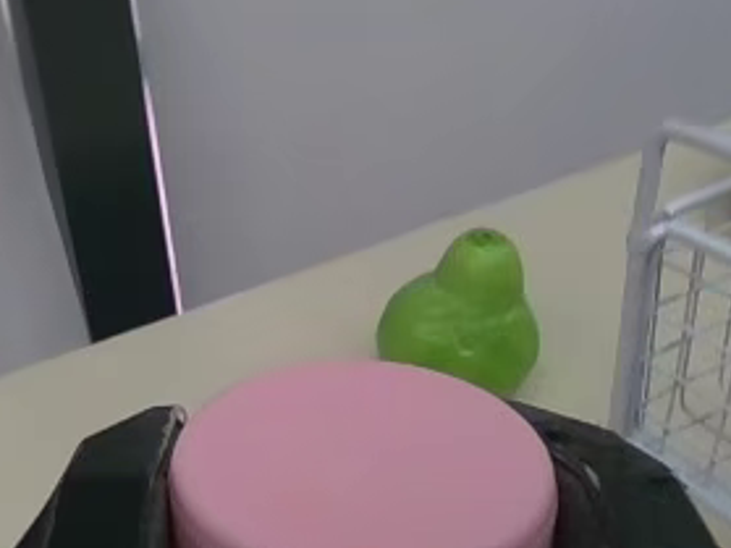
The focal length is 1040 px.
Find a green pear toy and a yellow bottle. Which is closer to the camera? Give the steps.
Green pear toy: at (462, 321), depth ~ 46.1 cm
Yellow bottle: at (362, 504), depth ~ 7.8 cm
Compare the depths: 7.8 < 46.1
Answer: yellow bottle
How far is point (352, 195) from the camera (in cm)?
83.2
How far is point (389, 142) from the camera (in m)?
0.83
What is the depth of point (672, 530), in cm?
7.1
